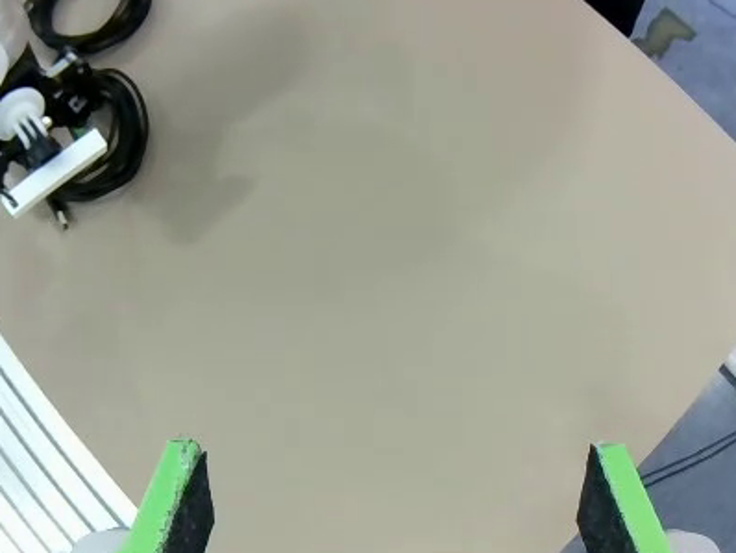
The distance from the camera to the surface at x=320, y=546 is 48.9 centimetres.
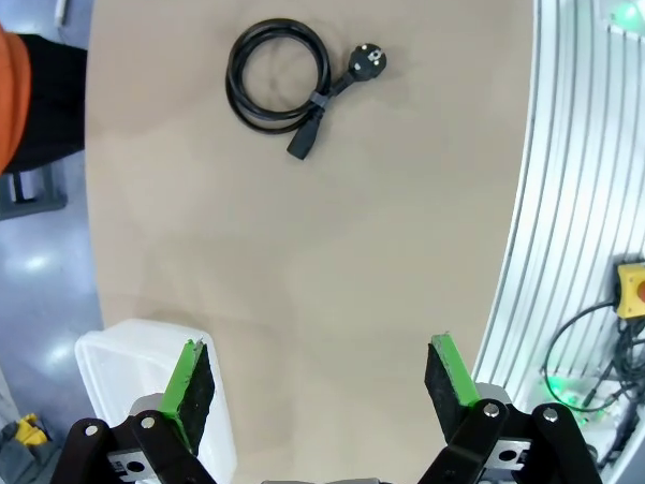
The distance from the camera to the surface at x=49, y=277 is 192.3 centimetres.
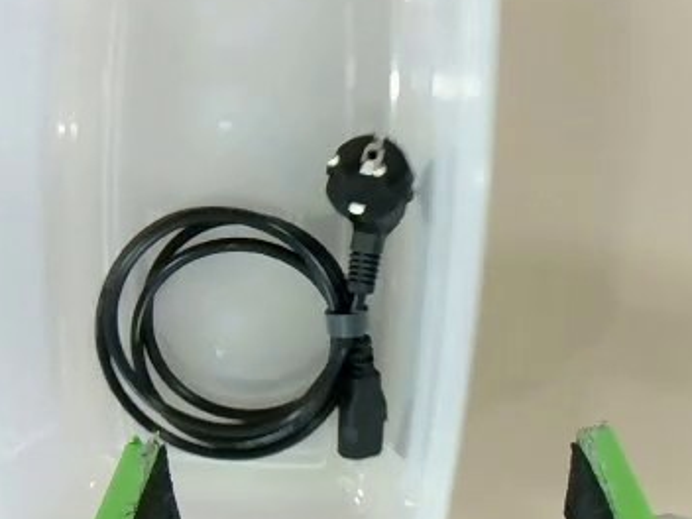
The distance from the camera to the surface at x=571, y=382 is 36.6 centimetres.
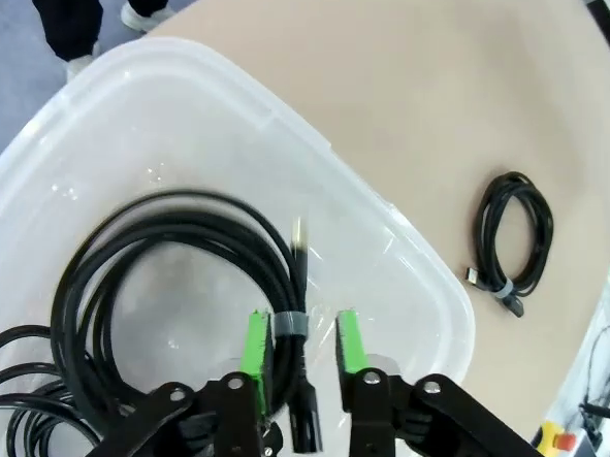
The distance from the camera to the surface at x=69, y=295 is 15.7 centimetres.
